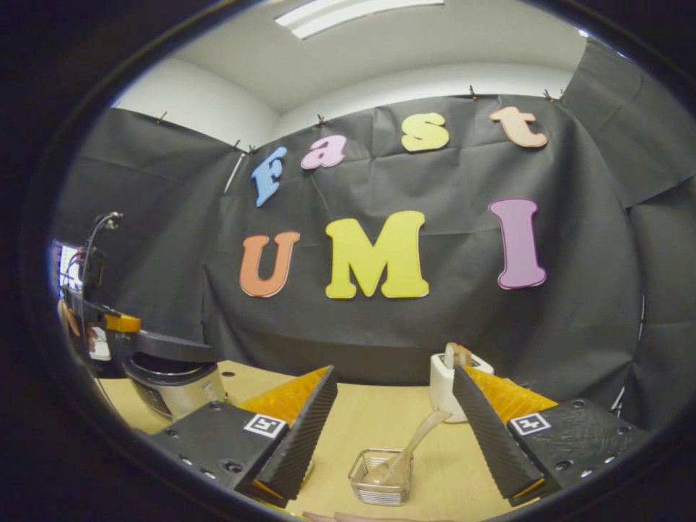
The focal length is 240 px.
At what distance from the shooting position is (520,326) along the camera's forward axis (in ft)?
1.75

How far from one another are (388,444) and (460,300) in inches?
18.62

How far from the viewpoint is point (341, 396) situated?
59.8cm

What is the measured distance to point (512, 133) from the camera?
2.058 feet

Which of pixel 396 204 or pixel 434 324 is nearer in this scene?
pixel 434 324

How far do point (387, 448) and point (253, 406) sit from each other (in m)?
0.40

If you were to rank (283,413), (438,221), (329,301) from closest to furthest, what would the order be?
(283,413) → (438,221) → (329,301)

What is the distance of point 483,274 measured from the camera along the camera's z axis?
59.4 centimetres

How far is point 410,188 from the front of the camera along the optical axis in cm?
78.9

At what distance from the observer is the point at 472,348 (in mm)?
582

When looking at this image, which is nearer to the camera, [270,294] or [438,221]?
[438,221]

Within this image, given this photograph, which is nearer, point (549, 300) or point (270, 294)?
point (549, 300)

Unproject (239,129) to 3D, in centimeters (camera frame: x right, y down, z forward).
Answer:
(-92.8, -120.7, 150.9)

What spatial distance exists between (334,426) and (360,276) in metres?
0.51

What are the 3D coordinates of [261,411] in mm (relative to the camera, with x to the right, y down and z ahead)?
(-41, 71, 78)

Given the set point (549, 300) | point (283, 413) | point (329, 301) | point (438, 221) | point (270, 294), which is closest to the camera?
point (283, 413)

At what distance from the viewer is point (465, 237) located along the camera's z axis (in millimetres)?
645

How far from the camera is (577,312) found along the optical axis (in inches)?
17.02

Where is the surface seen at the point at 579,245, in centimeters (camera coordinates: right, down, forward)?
(66.8, -7.6, 45.5)

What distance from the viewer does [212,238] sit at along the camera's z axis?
1.25 meters

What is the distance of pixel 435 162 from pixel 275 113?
1855 millimetres

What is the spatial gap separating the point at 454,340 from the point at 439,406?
0.898 feet

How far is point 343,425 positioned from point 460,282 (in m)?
0.53
